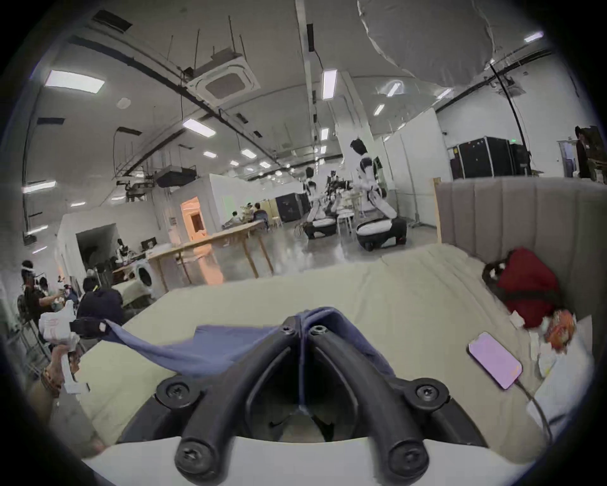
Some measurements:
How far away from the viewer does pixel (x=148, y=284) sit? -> 7.0 feet
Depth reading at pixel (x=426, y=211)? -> 8.3 feet
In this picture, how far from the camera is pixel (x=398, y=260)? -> 2.7 feet
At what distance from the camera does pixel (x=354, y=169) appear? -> 17.4 feet
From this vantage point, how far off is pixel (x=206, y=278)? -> 10.2 feet
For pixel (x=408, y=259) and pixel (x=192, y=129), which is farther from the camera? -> pixel (x=192, y=129)
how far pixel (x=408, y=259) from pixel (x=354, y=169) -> 17.2 feet
